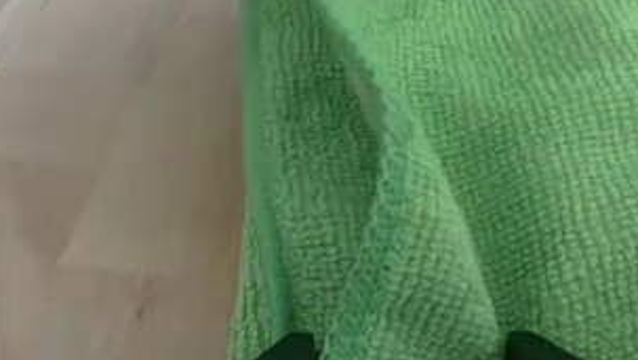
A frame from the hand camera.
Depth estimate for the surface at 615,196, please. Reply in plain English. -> The camera is separated from the surface at 615,196 by 11.2 centimetres.
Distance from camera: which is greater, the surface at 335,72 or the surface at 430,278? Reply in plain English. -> Between the surface at 335,72 and the surface at 430,278, the greater distance from the camera belongs to the surface at 335,72.
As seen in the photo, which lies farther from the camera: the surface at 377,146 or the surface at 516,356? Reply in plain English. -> As for the surface at 377,146 and the surface at 516,356, the farther away is the surface at 377,146.
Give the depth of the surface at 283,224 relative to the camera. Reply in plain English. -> From where the picture was taken, the surface at 283,224 is about 11.8 centimetres away.
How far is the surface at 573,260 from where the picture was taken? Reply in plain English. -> The picture puts the surface at 573,260 at a depth of 10.6 centimetres.
